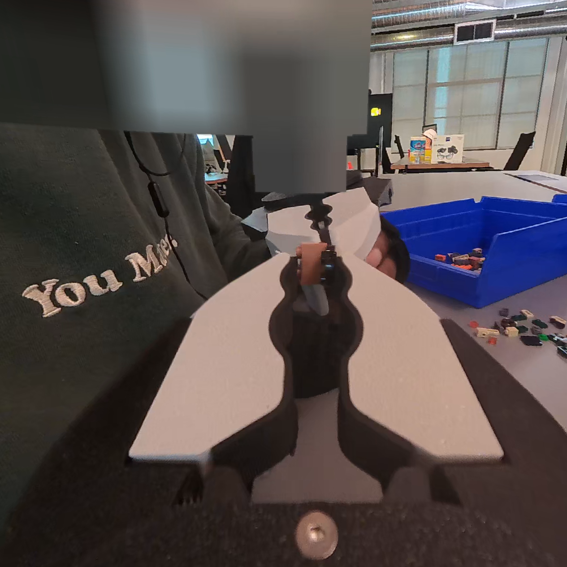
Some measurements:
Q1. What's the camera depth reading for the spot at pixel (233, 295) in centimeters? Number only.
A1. 10.5

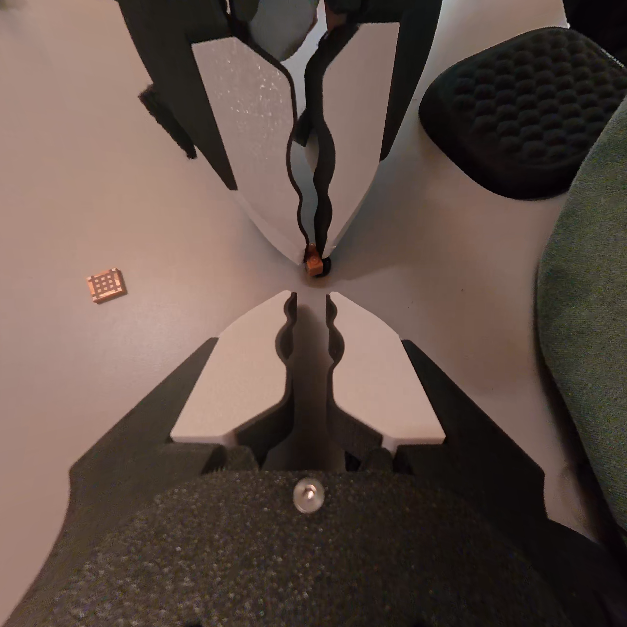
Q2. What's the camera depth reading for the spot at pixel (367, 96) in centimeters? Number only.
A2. 9.4

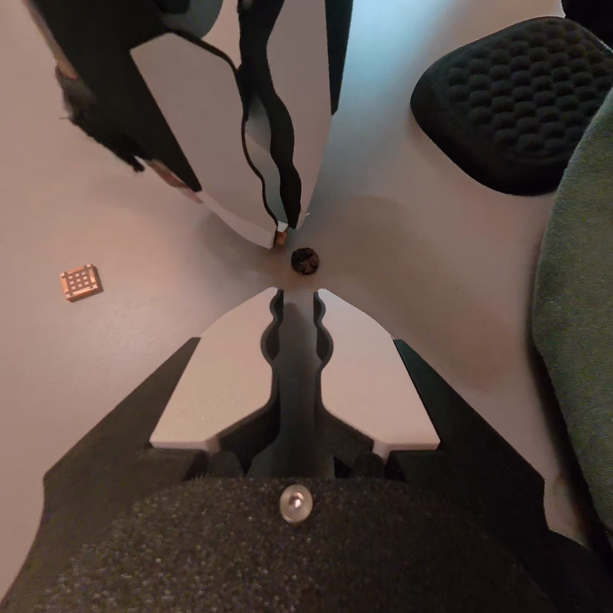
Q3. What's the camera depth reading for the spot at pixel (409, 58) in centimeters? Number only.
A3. 23.5

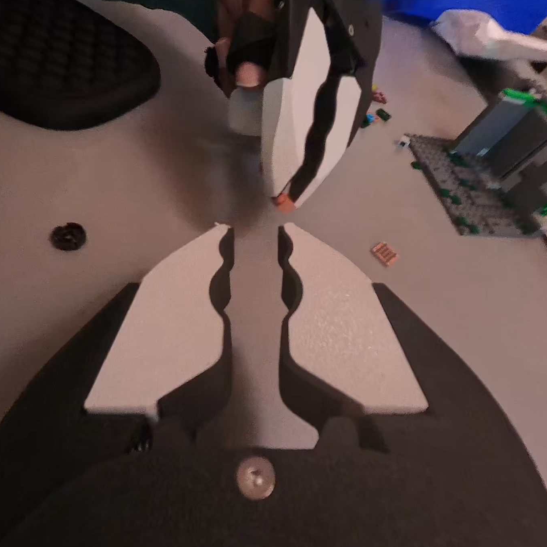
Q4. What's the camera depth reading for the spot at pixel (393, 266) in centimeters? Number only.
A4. 24.4

